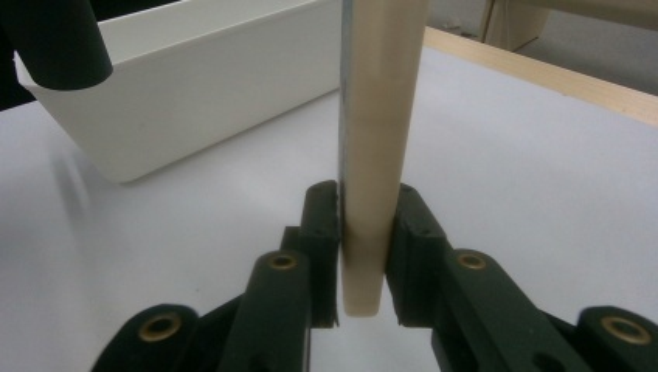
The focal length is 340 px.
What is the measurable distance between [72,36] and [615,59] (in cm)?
237.0

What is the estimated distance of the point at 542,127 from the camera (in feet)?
0.961

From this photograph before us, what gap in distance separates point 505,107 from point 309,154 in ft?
0.628

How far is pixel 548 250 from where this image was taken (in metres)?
0.209

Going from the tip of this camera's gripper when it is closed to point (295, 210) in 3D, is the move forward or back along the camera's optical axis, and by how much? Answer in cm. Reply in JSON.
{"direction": "forward", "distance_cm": 13.4}

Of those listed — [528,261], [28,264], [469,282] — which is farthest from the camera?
[28,264]

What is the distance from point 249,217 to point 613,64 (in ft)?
7.315

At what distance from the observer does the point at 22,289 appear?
215 mm

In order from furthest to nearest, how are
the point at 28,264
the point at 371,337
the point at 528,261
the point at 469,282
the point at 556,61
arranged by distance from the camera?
the point at 556,61 > the point at 28,264 > the point at 528,261 > the point at 371,337 > the point at 469,282

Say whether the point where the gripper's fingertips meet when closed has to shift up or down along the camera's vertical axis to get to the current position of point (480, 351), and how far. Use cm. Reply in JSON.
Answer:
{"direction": "down", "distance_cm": 1.9}

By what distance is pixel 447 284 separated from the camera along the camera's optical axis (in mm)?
67

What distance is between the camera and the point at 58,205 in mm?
267

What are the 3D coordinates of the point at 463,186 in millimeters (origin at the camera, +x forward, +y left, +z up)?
(252, -101, -1)

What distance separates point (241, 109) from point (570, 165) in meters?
0.271

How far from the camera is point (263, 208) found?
0.819 ft

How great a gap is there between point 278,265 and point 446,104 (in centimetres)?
30.2

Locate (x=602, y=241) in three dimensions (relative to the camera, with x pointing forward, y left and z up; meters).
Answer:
(0.210, -0.173, -0.035)

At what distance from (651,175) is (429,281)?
0.900 feet

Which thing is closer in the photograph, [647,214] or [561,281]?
[561,281]

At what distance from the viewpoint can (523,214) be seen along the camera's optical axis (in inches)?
9.04

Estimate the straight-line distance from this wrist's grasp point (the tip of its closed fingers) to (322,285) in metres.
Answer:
0.041

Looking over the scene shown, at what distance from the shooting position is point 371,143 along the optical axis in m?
0.070

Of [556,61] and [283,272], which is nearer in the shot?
[283,272]

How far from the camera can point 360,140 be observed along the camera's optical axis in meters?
0.071

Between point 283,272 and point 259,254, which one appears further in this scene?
point 259,254

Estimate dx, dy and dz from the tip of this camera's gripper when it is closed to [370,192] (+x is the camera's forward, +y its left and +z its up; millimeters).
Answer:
(-35, -1, 5)

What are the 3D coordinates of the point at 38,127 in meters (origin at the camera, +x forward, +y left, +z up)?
(0.349, 0.303, 0.060)
